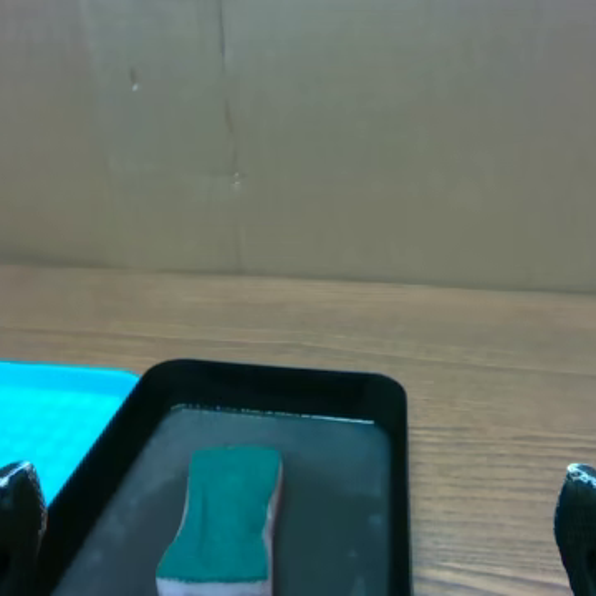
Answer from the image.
Query: Could you estimate how far the sponge at (214, 563) is from the camera?
Result: 26.0 cm
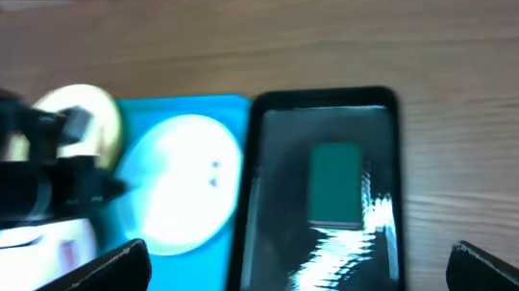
Query: Could you estimate how far the green sponge at (334, 176) is from the camera?
Result: 35.1 cm
